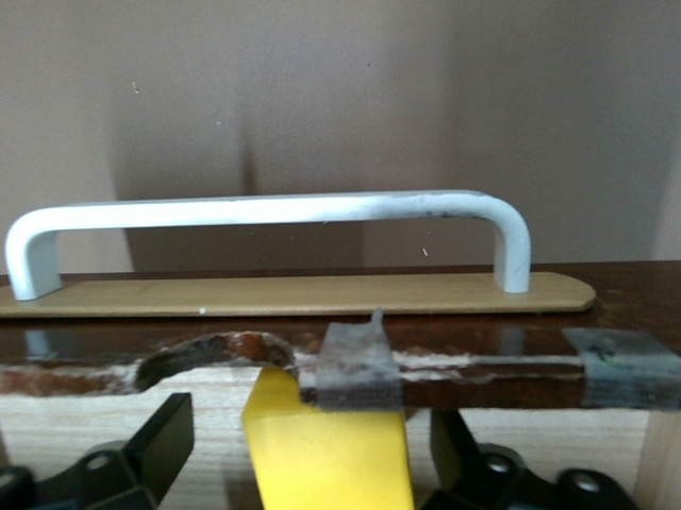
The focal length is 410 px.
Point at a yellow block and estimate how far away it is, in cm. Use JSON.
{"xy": [317, 459], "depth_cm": 13.4}
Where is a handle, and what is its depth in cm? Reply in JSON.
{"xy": [29, 244], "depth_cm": 13.5}
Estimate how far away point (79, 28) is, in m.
0.253
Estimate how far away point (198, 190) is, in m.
0.281
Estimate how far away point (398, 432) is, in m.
0.130
